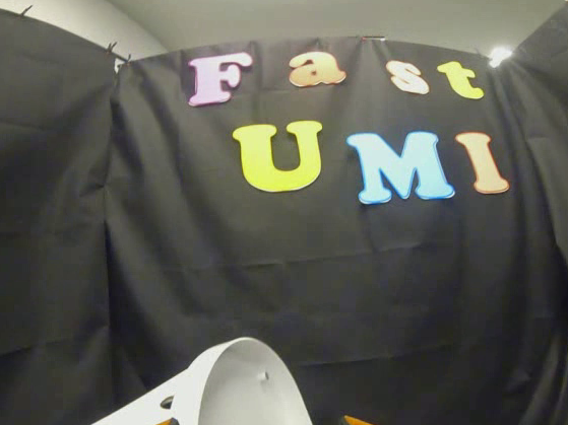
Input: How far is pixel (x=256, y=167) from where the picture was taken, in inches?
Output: 47.1 in from the camera.
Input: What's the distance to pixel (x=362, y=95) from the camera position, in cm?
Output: Somewhere near 131.3 cm.
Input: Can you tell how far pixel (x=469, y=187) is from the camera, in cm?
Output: It's about 112.2 cm away.
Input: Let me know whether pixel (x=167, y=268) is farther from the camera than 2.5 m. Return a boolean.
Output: false
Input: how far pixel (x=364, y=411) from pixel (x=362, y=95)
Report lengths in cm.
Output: About 137.6 cm apart.
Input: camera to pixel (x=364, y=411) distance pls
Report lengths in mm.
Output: 874 mm or so.
